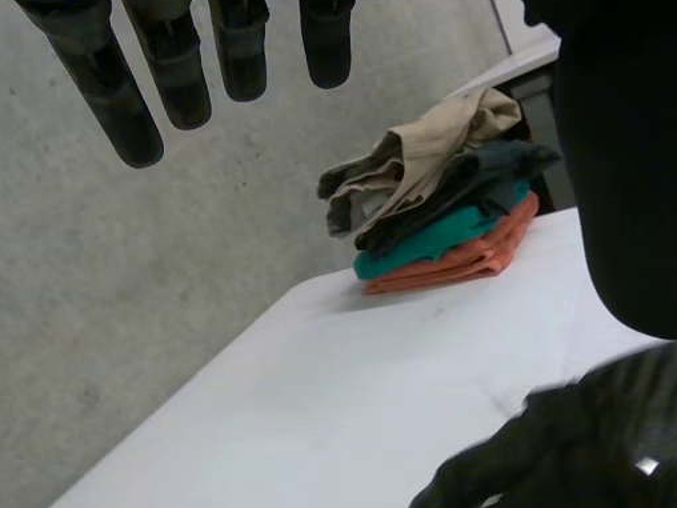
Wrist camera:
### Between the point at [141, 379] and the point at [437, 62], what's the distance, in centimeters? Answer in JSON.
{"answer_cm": 151.6}

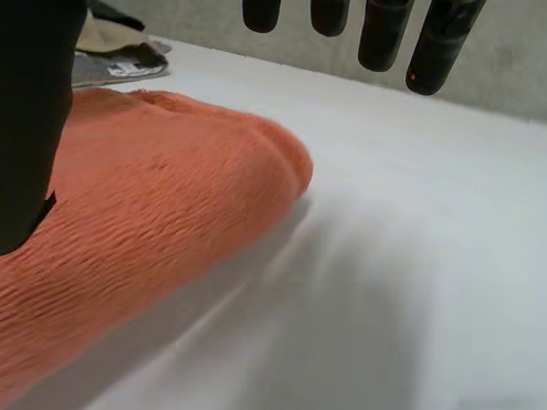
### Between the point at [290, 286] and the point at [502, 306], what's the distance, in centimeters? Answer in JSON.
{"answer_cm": 11.2}

